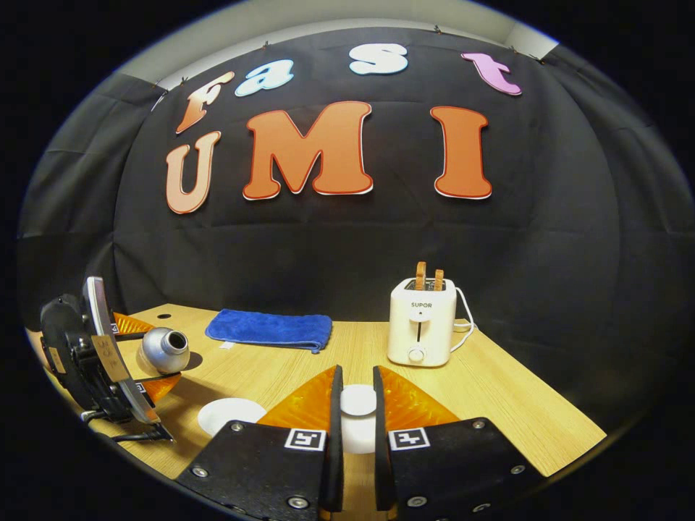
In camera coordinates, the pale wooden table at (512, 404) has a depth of 22 centimeters.
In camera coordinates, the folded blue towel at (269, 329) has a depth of 56 centimeters.
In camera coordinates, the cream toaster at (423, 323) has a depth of 38 centimeters.
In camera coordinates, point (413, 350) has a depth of 39 centimeters.
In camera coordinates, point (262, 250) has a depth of 64 centimeters.
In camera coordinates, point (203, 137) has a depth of 59 centimeters.
